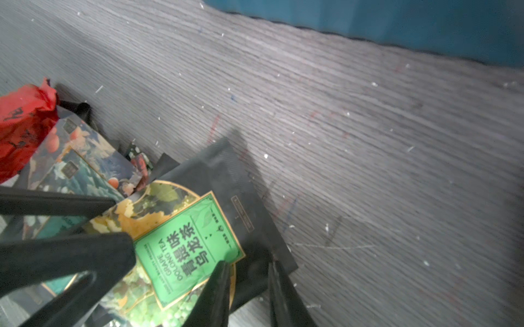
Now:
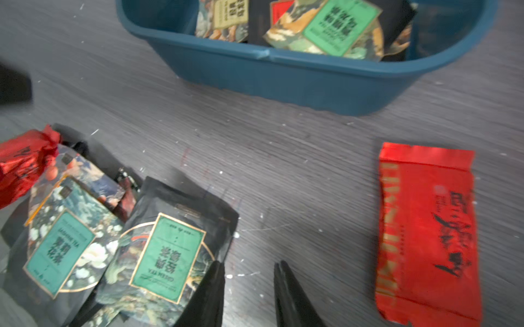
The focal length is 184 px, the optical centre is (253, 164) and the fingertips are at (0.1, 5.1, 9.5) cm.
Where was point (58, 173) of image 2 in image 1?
[60, 144]
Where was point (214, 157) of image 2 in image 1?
[256, 133]
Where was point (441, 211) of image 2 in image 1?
out of view
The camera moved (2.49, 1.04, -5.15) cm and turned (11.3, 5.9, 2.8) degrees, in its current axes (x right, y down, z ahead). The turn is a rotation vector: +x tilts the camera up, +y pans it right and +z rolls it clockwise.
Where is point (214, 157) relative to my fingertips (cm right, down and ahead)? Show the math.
Match in image 1: (256, 133)
Lens distortion: small
Corrected for the turn = (256, 133) rotated by (-11.3, -5.9, -2.8) degrees = (236, 170)
Disparity in x = 236 - 214 = 22 px
Pixels from centre = 236 - 253 = -17 px
Depth = (focal length * move right - pixels from centre * move ahead) / disparity = (184 * 2.49 - (-17) * (-5.15)) / 22 = (458.16 - 87.55) / 22 = 370.61 / 22 = 16.8 cm
Right of the camera = (x - centre x) * depth / focal length = (214 - 253) * 16.8 / 184 = -3.6 cm
Down from the camera = (y - centre y) * depth / focal length = (157 - 164) * 16.8 / 184 = -0.6 cm
Offset = (right, down, depth) - fingertips = (-3.6, -0.6, 16.8) - (0.1, 5.1, 9.5) = (-3.7, -5.7, 7.3) cm
Between the fingers? no
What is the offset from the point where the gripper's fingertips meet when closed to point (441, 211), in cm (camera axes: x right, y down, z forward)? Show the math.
Match in image 1: out of view, so can't triangulate
Depth by eye ~ 11.5 cm
Right of the camera ~ 11.9 cm
Down from the camera ~ 2.7 cm
Offset = (right, down, depth) - fingertips = (11.9, 2.7, 11.5) - (0.1, 5.1, 9.5) = (11.8, -2.4, 2.0) cm
Between the fingers? no
